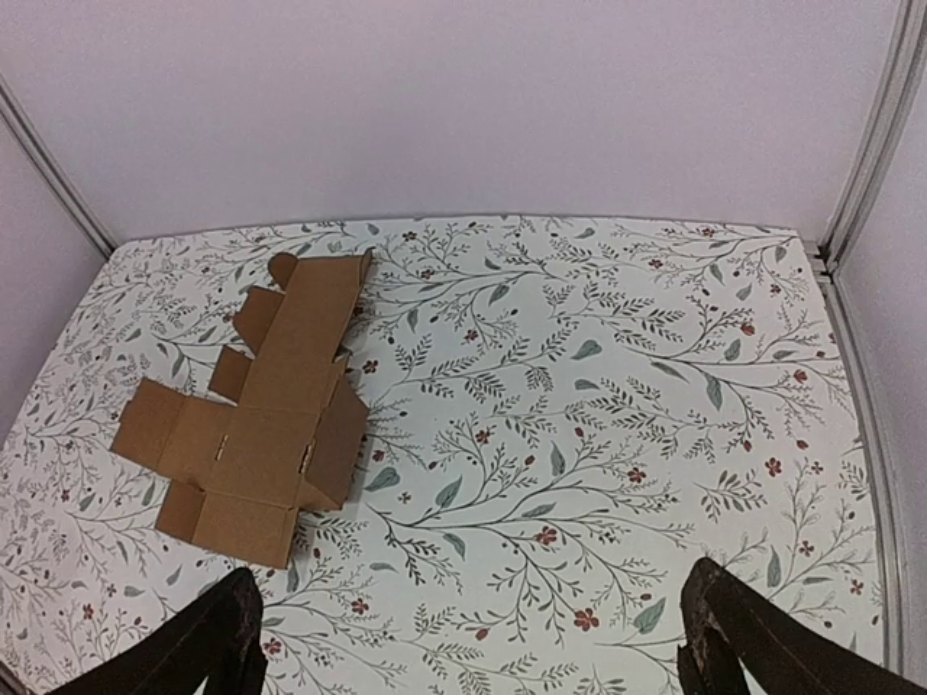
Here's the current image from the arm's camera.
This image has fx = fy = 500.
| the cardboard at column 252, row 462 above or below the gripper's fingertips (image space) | Above. |
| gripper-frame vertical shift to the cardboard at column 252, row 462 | Down: 21 centimetres. |
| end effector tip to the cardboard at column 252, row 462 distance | 42 centimetres. |
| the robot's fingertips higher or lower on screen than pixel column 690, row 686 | Higher. |
